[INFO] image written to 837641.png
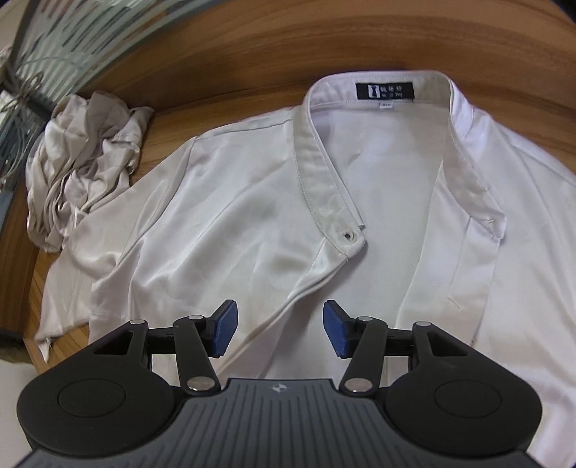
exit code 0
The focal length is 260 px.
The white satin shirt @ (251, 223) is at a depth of 23.1 centimetres.
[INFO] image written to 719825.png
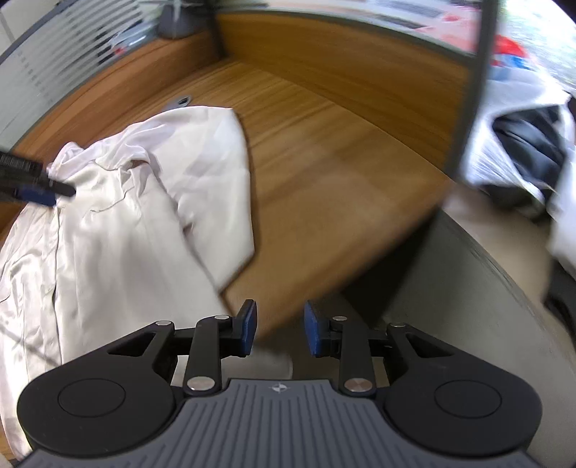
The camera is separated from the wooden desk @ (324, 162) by 28.9 centimetres.
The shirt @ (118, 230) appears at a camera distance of 29.6 centimetres.
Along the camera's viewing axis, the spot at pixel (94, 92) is 41.5 centimetres out.
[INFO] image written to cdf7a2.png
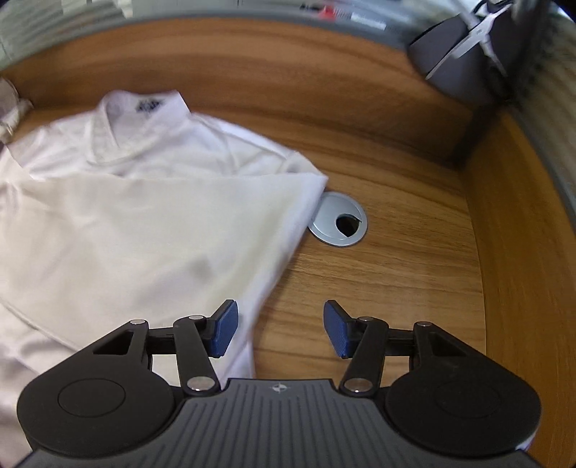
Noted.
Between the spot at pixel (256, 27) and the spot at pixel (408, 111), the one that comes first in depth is the spot at pixel (256, 27).
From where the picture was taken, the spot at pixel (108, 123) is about 27.0 centimetres away.
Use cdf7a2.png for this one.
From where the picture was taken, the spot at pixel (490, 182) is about 22.8 centimetres away.
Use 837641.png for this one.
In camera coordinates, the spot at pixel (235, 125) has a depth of 27.9 centimetres.
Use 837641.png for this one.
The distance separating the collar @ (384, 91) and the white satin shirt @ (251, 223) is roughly 17.0 centimetres.
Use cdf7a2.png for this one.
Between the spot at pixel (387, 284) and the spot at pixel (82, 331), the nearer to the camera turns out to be the spot at pixel (82, 331).
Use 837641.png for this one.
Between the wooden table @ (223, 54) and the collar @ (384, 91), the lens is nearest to the collar.
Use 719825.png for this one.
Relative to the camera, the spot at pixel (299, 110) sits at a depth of 35.3 centimetres.
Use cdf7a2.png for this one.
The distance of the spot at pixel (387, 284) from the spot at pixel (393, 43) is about 25.2 centimetres.
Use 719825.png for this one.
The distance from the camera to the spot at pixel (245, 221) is 26.4 centimetres.
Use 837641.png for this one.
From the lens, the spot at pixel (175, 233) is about 27.4 centimetres away.
